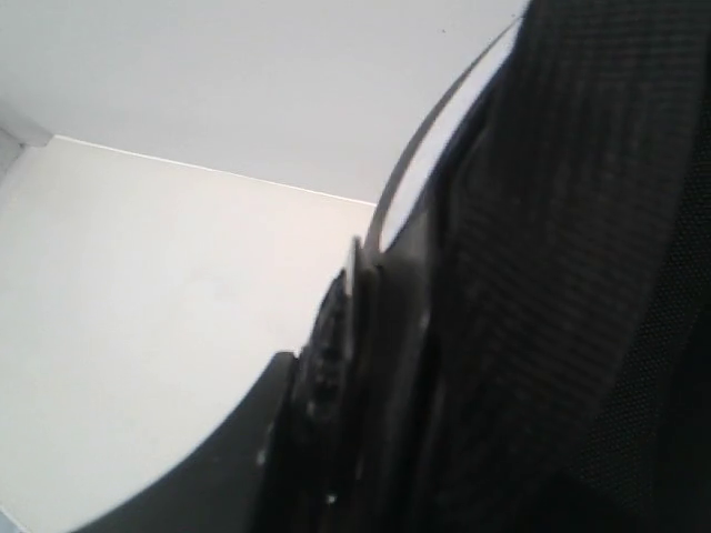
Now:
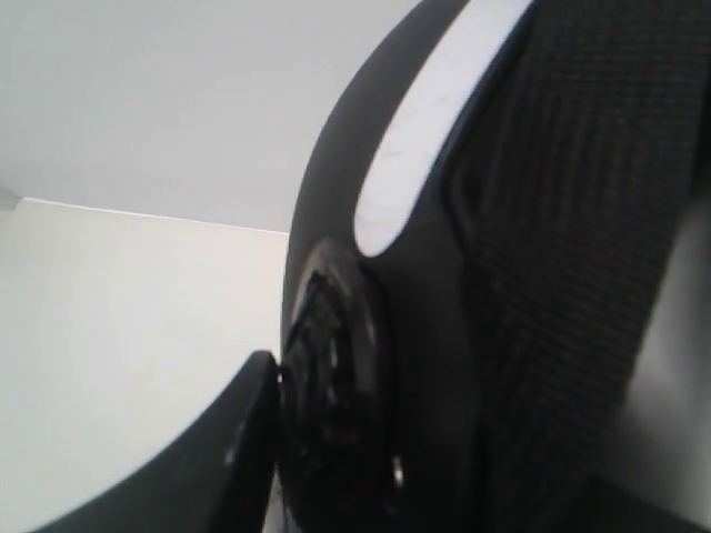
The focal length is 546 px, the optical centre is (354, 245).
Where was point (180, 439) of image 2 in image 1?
on the gripper
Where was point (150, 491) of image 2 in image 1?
on the gripper
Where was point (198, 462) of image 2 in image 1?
on the gripper
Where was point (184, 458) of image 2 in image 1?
on the gripper
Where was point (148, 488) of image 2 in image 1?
on the gripper
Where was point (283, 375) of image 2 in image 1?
on the gripper
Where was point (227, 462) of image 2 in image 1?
on the gripper
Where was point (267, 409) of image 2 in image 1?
on the gripper
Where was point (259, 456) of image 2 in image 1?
on the gripper
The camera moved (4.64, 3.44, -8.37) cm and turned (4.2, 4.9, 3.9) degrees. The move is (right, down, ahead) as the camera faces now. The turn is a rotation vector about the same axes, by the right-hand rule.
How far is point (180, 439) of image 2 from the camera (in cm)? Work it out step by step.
Same point in image 1: it moves with the camera, so can't triangulate
Depth by eye ~ 8.2 cm
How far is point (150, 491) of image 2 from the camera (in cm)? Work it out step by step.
Same point in image 1: it moves with the camera, so can't triangulate
Depth by eye ~ 6.7 cm
